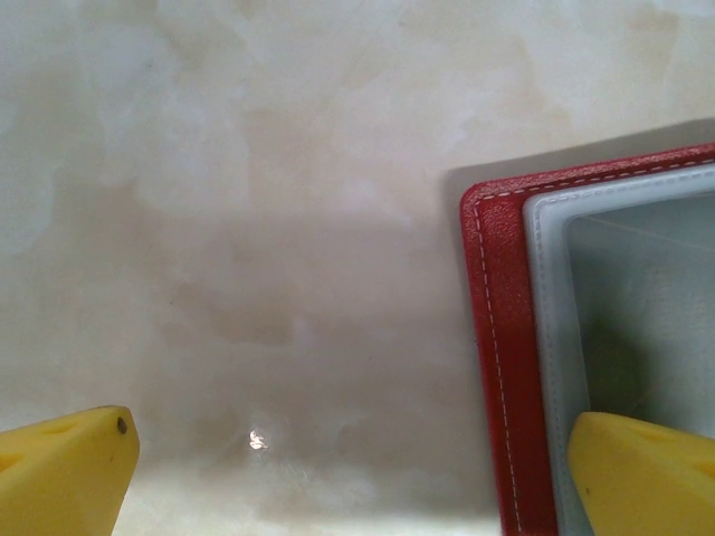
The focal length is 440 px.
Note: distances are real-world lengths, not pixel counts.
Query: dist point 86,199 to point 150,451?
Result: 6 cm.
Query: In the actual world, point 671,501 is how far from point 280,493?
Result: 8 cm.
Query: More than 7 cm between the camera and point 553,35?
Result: Yes.
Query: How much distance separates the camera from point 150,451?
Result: 11 cm.
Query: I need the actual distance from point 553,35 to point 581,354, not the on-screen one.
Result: 7 cm.
